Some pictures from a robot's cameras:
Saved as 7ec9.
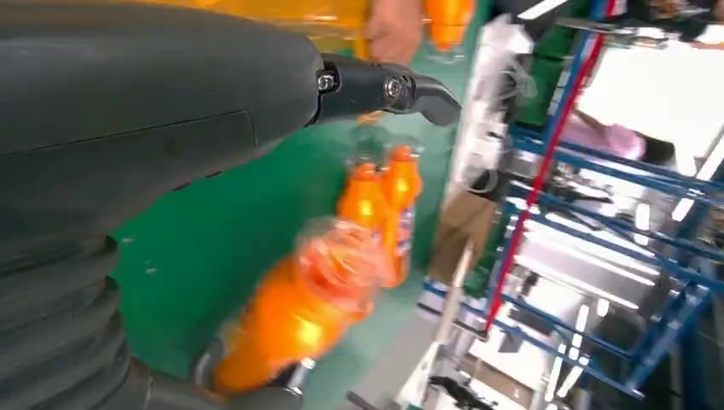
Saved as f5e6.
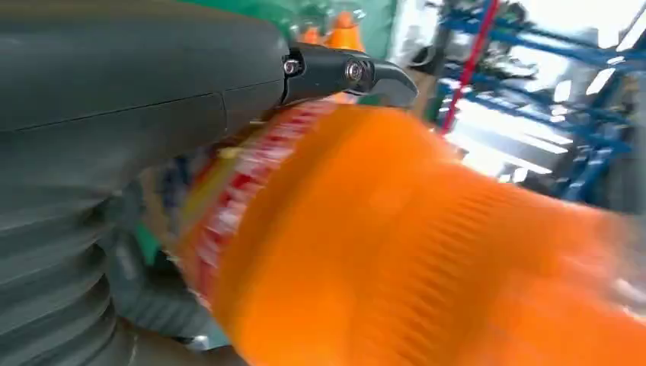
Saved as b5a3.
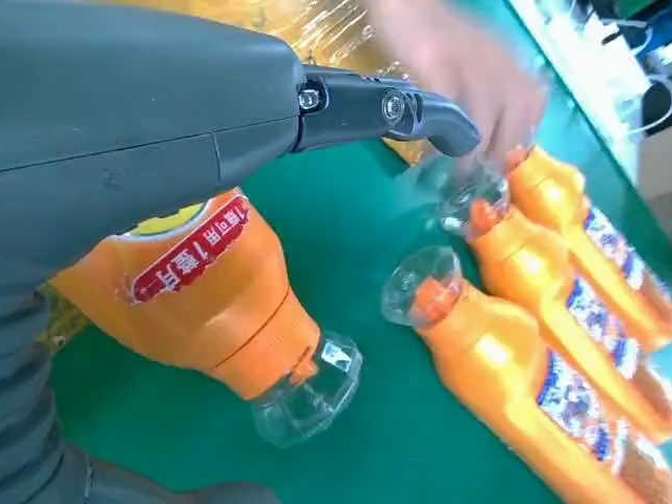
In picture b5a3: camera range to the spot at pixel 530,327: 0.316 metres
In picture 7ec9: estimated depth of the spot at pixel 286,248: 0.503 metres
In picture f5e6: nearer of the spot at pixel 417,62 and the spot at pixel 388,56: The spot at pixel 388,56
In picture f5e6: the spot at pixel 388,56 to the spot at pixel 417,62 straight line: 0.203 metres
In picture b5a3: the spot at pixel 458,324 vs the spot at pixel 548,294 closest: The spot at pixel 458,324
